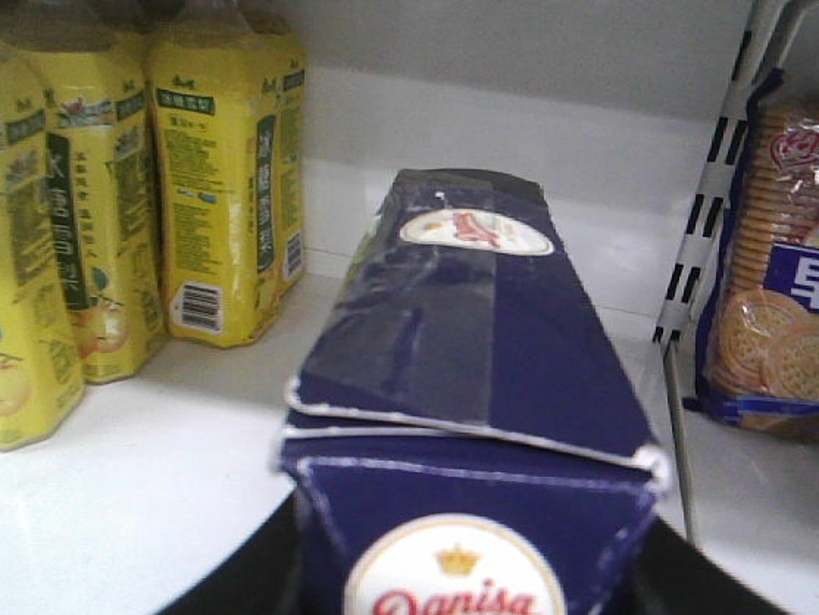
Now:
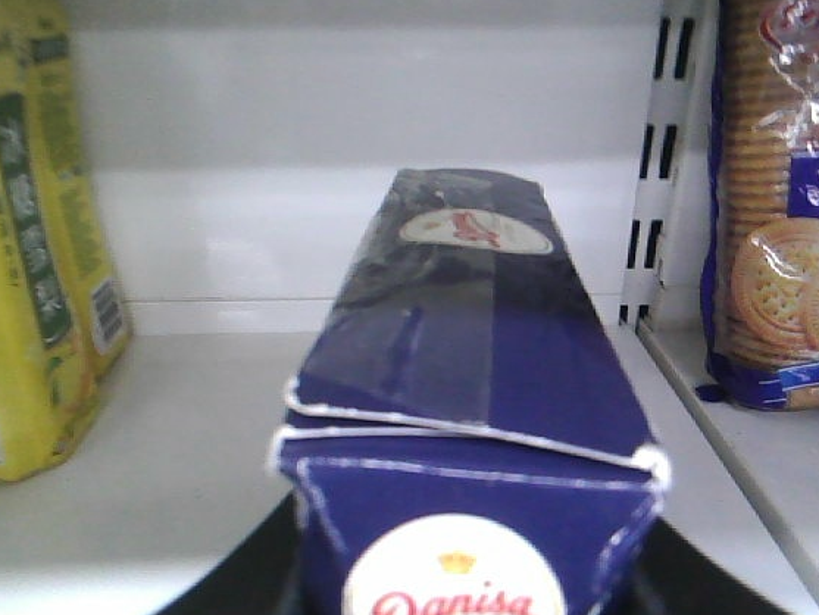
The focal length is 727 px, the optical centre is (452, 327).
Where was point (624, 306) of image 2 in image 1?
[659, 328]
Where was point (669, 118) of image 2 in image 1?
[717, 192]
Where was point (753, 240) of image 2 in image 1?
[737, 299]
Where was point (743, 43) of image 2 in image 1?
[759, 155]
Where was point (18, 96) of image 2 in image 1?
[273, 116]
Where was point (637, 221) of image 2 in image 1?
[680, 265]
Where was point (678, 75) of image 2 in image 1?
[728, 162]
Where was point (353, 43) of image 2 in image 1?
[492, 102]
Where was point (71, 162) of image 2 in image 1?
[291, 153]
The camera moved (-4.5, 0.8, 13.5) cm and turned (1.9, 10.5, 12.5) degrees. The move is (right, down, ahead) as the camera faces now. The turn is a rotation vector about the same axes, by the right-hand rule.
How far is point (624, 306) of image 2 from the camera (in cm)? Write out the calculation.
In image 1: (659, 328)
Lens distortion: small
With the camera's turn undone = (659, 328) rotated by (-1.9, -10.5, -12.5) degrees = (520, 322)
Shift in x = 520 - 624 = -104 px
Pixels from centre = 520 - 452 = 68 px
Depth = (focal length · move right - pixels from centre · move ahead) / shift = (727 · (-4.5) - 68 · 13.5) / (-104) = (-3271.5 - 918) / (-104) = -4189.5 / (-104) = 40.3 cm
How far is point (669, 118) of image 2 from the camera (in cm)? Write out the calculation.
In image 1: (717, 192)
Lens distortion: small
With the camera's turn undone = (717, 192) rotated by (-1.9, -10.5, -12.5) degrees = (543, 185)
Shift in x = 543 - 669 = -126 px
Pixels from centre = 543 - 452 = 91 px
Depth = (focal length · move right - pixels from centre · move ahead) / shift = (727 · (-4.5) - 91 · 13.5) / (-126) = (-3271.5 - 1228.5) / (-126) = -4500 / (-126) = 35.7 cm
